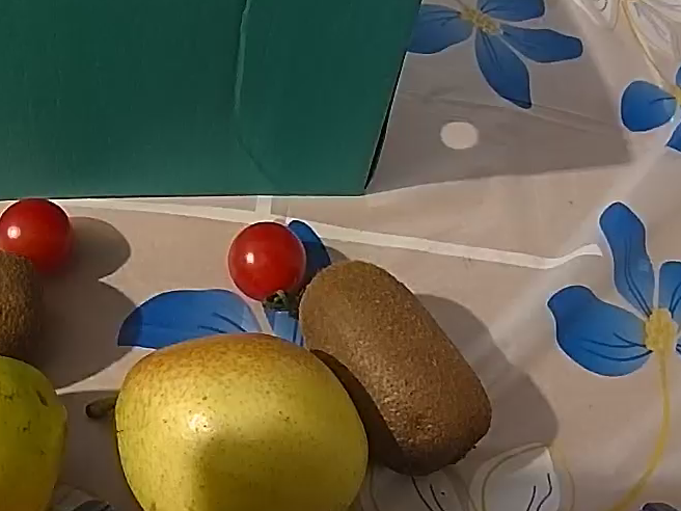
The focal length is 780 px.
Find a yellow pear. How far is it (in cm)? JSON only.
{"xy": [240, 437], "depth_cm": 18.0}
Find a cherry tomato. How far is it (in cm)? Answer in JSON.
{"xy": [32, 226], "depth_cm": 23.3}
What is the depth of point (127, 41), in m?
0.208
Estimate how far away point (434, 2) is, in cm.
37.2
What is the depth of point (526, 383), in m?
0.264
